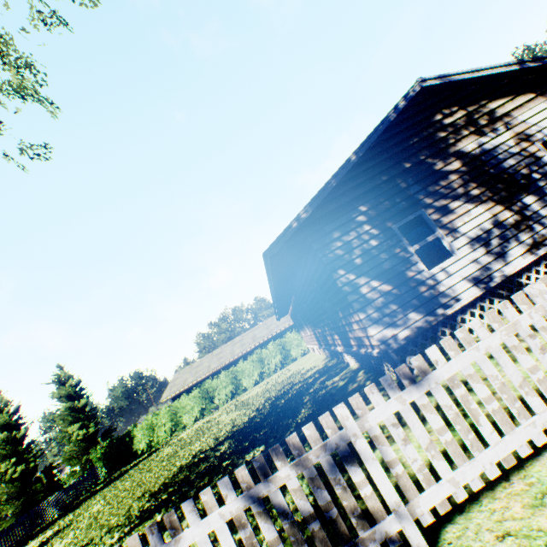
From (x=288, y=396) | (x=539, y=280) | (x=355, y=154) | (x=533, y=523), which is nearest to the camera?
(x=533, y=523)

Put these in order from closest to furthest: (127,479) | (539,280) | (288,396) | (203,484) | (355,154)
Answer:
(539,280), (355,154), (203,484), (288,396), (127,479)

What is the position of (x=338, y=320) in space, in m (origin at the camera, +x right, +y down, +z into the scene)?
(2.32, 1.70, 9.82)

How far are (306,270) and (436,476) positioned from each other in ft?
22.3

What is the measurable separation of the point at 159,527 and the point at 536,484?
138 inches

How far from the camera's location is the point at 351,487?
4.00 meters

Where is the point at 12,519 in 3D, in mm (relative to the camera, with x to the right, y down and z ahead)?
(-18124, 17056, 18984)

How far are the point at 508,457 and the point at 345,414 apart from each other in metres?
1.57

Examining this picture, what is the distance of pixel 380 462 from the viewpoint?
414 centimetres

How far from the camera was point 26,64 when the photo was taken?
11.5m

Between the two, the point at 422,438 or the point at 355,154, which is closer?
the point at 422,438

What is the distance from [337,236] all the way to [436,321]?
3.19 metres

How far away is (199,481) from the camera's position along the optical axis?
8.20 m

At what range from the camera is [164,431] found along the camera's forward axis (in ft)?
88.0

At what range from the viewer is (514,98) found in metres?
8.25

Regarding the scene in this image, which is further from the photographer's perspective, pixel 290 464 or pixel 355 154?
pixel 355 154

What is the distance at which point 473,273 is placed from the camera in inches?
275

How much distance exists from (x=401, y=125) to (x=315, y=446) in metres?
8.86

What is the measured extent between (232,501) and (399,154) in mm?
8699

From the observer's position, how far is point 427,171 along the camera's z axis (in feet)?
25.4

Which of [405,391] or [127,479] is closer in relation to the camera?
[405,391]

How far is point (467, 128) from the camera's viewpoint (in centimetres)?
804

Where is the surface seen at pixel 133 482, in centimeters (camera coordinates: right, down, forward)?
(-731, 1093, 1430)
